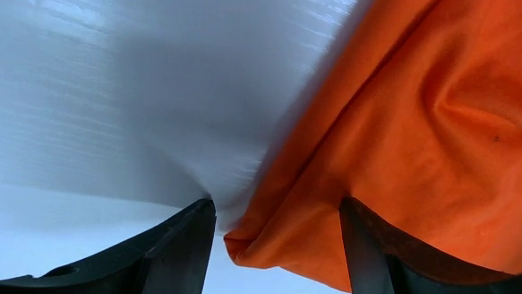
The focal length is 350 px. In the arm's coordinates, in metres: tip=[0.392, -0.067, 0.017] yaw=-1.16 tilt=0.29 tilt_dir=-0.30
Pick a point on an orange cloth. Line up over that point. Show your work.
Orange cloth: pixel (439, 122)
Where the gripper would land: (275, 201)
Gap right in the picture: about 0.056 m
Gap up in the picture: about 0.041 m
Picture right, in the arm's axes = (cos(yaw), sin(yaw)) = (cos(-1.16), sin(-1.16)) = (0.399, -0.917)
Picture up, in the arm's axes = (-sin(yaw), cos(yaw)) = (0.917, 0.399)
Move = gap right * picture right + gap up * picture up = 0.056 * (0.399, -0.917) + 0.041 * (0.917, 0.399) = (0.060, -0.035) m
Target = tip + move = (0.392, -0.067) + (0.060, -0.035) = (0.452, -0.102) m
Length of the move = sqrt(0.060^2 + (-0.035)^2) = 0.069 m
Lined up before the move (within 0.02 m)? 0.069 >= 0.02, so no
